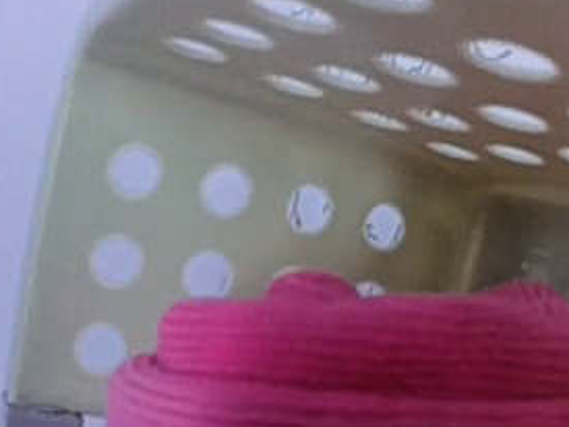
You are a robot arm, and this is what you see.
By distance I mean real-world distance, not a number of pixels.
1. Distance of the spot at pixel (408, 17) relative to the spot at pixel (481, 65)?
About 1.0 cm, straight-line.
2. How far from the spot at pixel (267, 92) is the spot at pixel (499, 106)?
Close to 3.8 cm.
3. is the spot at pixel (499, 106) nearer to camera compared to the spot at pixel (267, 92)
True or false?
true
4. Check if the spot at pixel (98, 141) is closer to camera than the spot at pixel (481, 65). True or false?
false
5. Determine whether the spot at pixel (361, 214) is positioned farther from the camera than the spot at pixel (534, 137). True or false?
true
